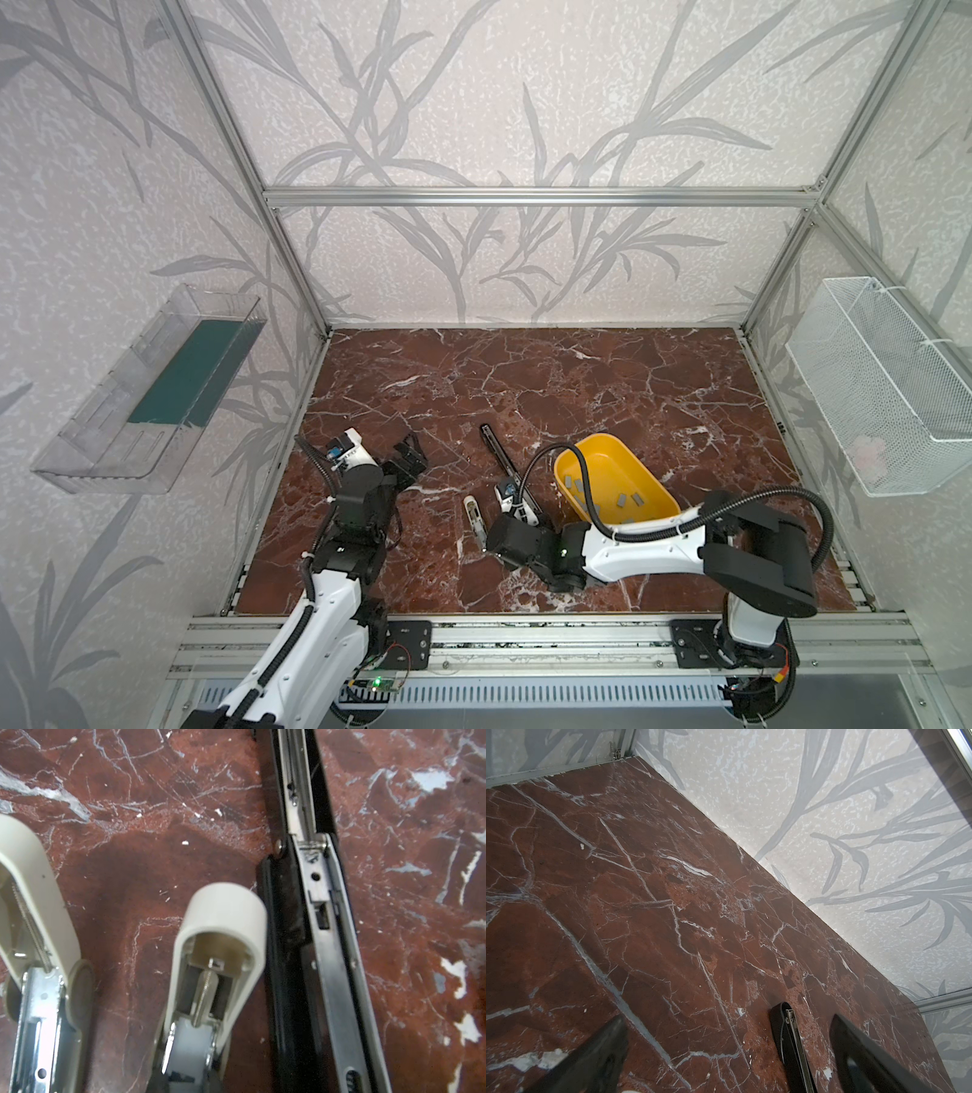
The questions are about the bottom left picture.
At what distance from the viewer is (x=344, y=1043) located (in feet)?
0.338

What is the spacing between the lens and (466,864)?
17.1 centimetres

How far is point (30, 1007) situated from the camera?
9.2cm

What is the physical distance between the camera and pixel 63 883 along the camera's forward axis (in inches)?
5.06

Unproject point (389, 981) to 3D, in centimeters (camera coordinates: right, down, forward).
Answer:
(6.4, 3.1, 14.4)

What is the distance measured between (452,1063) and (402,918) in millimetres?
61

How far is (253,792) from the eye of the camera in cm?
16.5

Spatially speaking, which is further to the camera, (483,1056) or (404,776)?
(404,776)

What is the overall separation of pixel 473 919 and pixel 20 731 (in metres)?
0.271

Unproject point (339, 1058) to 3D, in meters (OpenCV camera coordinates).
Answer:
(0.031, 0.047, 0.100)

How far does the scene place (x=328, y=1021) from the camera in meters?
0.099

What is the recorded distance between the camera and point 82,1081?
0.104 m

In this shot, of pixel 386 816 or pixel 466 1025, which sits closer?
pixel 466 1025

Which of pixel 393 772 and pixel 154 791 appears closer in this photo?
pixel 154 791

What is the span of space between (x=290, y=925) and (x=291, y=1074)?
5.6cm

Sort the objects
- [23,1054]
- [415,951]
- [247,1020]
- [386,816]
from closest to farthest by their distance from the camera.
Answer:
[23,1054] → [247,1020] → [415,951] → [386,816]

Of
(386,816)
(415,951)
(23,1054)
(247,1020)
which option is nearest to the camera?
(23,1054)

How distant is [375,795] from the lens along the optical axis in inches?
6.96

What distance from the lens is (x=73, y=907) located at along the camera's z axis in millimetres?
126

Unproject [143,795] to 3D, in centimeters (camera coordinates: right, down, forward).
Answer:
(-5.7, -6.2, 15.3)

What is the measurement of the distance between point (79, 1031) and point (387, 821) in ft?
0.600

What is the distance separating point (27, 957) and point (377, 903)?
161mm

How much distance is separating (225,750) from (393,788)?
0.096 meters
